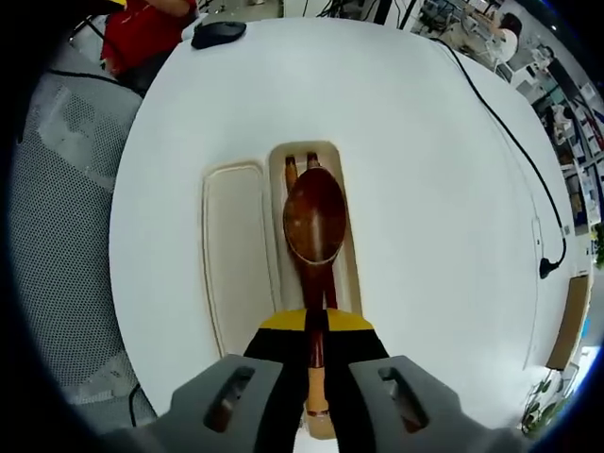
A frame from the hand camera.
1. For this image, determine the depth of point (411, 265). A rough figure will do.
The camera sees point (411, 265) at a depth of 14 cm.
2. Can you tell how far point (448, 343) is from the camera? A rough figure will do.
The range from the camera to point (448, 343) is 13 cm.
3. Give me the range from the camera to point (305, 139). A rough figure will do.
Point (305, 139) is at a depth of 16 cm.
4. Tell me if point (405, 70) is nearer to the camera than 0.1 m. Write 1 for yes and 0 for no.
0
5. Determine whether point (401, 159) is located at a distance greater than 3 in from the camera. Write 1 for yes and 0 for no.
1
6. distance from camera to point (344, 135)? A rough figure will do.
Point (344, 135) appears at a camera distance of 16 cm.
